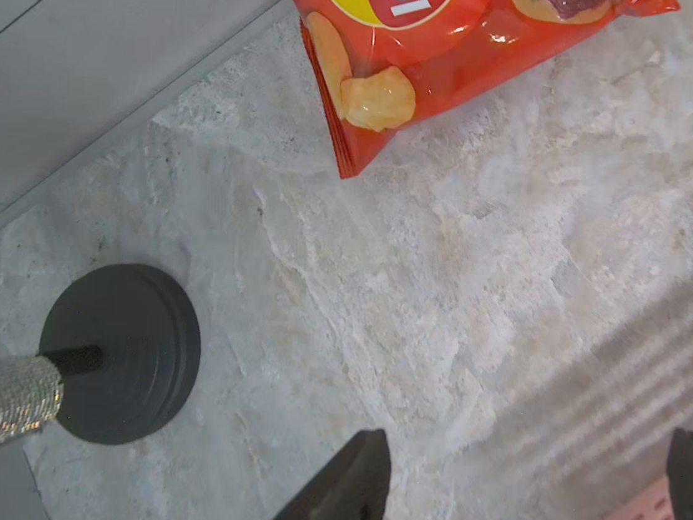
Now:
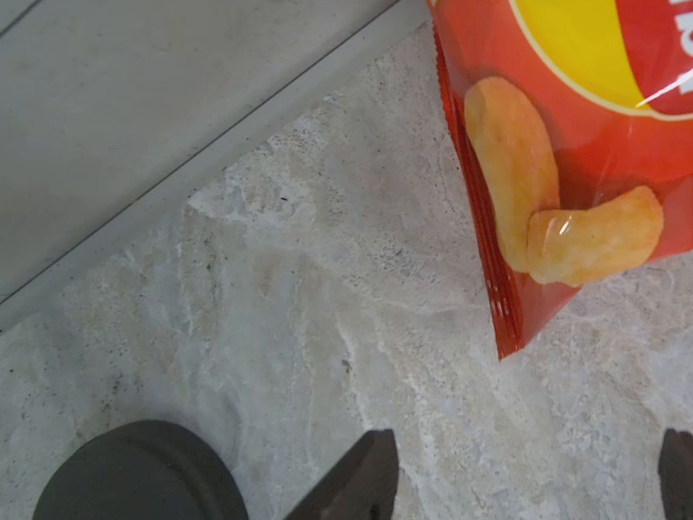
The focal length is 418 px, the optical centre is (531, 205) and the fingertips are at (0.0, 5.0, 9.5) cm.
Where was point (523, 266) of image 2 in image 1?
[343, 114]
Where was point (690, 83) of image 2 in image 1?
[397, 11]
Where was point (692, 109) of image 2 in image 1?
[402, 24]
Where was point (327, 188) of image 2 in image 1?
[246, 103]
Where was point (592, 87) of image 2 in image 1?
[356, 14]
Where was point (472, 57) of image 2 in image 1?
[305, 3]
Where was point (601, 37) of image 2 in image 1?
out of view
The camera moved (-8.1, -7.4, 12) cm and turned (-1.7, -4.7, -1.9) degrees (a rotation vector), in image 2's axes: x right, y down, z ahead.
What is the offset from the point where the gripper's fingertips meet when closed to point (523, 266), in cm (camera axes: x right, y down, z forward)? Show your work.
In image 1: (343, 114)
Lens distortion: small
Corrected for the turn = (343, 114) rotated by (1.7, 4.7, 1.9) degrees = (385, 99)
Shift in y = 99 − 266 = -167 px
Pixels from centre = 99 − 205 = -106 px
Depth = (focal length × move down − pixels from centre × move ahead) ÷ shift = (418 × (-7.4) − (-106) × 12) ÷ (-167) = (-3093.2 − (-1272)) ÷ (-167) = -1821.2 ÷ (-167) = 10.9 cm
Right of the camera = (x − centre x) × depth ÷ focal length = (523 − 531) × 10.9 ÷ 418 = -0.2 cm
Down from the camera = (y − centre y) × depth ÷ focal length = (266 − 205) × 10.9 ÷ 418 = 1.6 cm
From the fingertips = (right, down, depth) − fingertips = (-0.2, 1.6, 10.9) − (0.0, 5.0, 9.5) = (-0.2, -3.4, 1.4) cm
If I closed now, would that point be between the fingertips? no
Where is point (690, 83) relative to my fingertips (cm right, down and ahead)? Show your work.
In image 1: (397, 11)
Lens distortion: small
Corrected for the turn = (397, 11) rotated by (1.7, 4.7, 1.9) degrees = (439, -4)
Shift in x = 439 − 690 = -251 px
Pixels from centre = 439 − 531 = -92 px
Depth = (focal length × move right − pixels from centre × move ahead) ÷ shift = (418 × (-8.1) − (-92) × 12) ÷ (-251) = (-3385.8 − (-1104)) ÷ (-251) = -2281.8 ÷ (-251) = 9.1 cm
Right of the camera ≈ 3.5 cm
Down from the camera ≈ -2.5 cm
From the fingertips = (right, down, depth) − fingertips = (3.5, -2.5, 9.1) − (0.0, 5.0, 9.5) = (3.5, -7.5, -0.4) cm
If I closed now, would that point be between the fingertips? no
